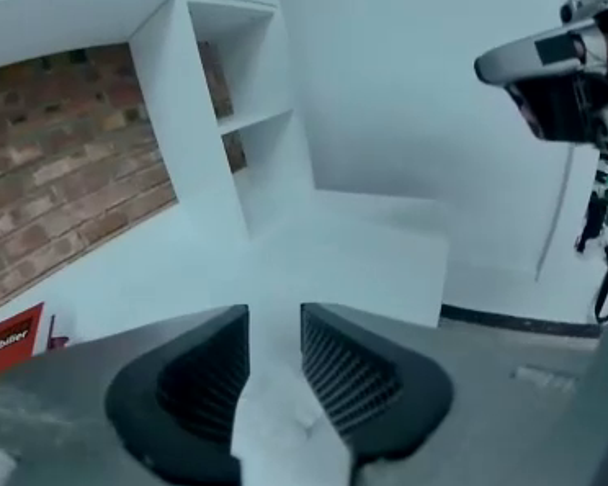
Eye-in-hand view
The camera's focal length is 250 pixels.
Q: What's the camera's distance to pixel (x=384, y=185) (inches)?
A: Roughly 35.9 inches.
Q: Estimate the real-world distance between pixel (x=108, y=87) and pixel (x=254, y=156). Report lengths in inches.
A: Close to 17.6 inches.
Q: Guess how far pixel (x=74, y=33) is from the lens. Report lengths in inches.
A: I'd say 8.0 inches.
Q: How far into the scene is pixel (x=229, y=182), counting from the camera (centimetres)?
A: It's roughly 42.7 centimetres from the lens.
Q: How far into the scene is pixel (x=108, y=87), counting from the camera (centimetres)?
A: Close to 38.2 centimetres.
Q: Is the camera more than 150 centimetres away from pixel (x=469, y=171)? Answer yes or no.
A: no
